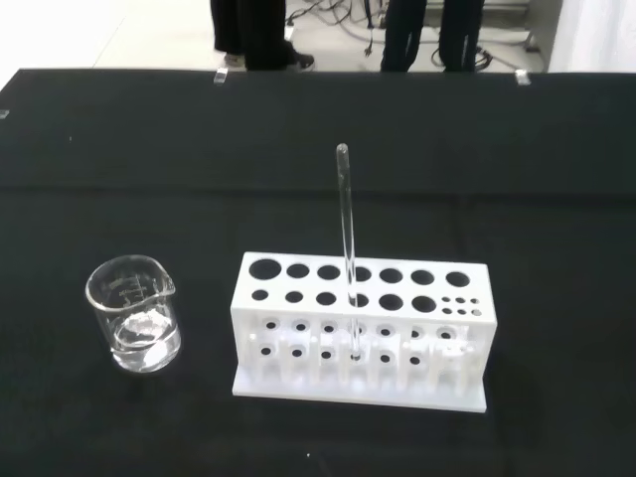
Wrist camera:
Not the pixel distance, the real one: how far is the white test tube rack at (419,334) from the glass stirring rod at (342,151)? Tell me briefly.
Around 7.6 inches, point to point.
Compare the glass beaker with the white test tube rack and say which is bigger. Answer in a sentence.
The white test tube rack is bigger in reality.
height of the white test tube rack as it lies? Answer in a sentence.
Its top is 3.5 inches up.
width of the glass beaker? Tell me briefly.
Somewhere near 2.5 inches.
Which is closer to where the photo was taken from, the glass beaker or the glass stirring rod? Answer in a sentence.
The glass stirring rod is closest.
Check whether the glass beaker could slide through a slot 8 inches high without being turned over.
Yes
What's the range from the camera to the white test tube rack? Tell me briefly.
20.9 inches from the camera.
